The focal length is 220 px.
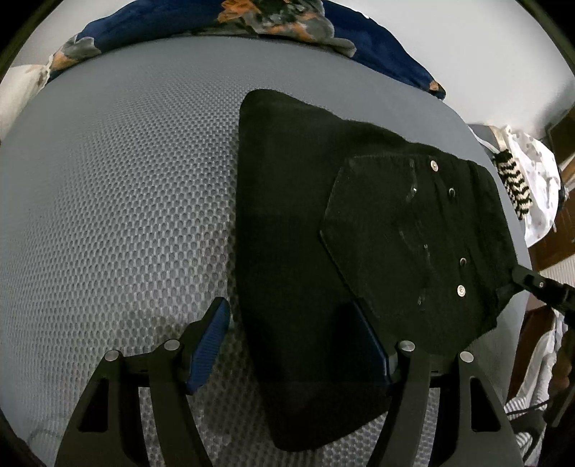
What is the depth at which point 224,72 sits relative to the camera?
0.207 metres

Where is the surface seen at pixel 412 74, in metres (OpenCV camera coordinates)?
(0.317, -0.429, 0.375)

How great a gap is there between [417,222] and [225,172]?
146 mm

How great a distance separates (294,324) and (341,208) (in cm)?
7.0

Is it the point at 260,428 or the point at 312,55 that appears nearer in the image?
the point at 260,428

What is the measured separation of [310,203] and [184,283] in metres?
0.086

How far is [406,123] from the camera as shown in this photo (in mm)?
278

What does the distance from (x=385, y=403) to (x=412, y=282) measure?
82 mm

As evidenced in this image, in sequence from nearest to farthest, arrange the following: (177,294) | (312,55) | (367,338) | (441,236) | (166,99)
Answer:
1. (367,338)
2. (177,294)
3. (441,236)
4. (166,99)
5. (312,55)

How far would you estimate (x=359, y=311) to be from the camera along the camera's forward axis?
0.096 metres

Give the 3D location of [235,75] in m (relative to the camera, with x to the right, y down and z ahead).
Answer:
(-0.065, -0.204, 0.208)

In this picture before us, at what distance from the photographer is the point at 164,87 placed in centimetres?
17.4

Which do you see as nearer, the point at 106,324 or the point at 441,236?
the point at 106,324

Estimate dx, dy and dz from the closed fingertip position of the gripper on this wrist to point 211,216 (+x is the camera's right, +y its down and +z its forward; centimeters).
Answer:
(-4.9, -5.1, 0.7)

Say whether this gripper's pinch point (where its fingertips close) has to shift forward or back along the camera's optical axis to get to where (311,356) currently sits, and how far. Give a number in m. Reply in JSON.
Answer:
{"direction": "back", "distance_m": 0.028}

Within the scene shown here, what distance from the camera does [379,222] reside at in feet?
0.435

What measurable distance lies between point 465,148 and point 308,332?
54.4 cm

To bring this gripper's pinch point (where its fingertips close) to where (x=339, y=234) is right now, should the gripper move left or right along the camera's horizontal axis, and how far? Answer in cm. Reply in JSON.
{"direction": "right", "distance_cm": 2.9}

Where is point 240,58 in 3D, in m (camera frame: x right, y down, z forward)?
(-0.068, -0.266, 0.232)

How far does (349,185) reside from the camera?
0.131m

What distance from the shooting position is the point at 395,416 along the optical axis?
0.137 feet

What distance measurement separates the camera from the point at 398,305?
0.124 m

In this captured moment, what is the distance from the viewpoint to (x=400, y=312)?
123 millimetres

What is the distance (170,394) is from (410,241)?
6.26 inches

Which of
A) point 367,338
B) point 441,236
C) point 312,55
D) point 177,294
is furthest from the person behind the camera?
point 312,55

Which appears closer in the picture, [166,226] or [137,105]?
[166,226]

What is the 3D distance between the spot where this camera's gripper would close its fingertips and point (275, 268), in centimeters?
2.8
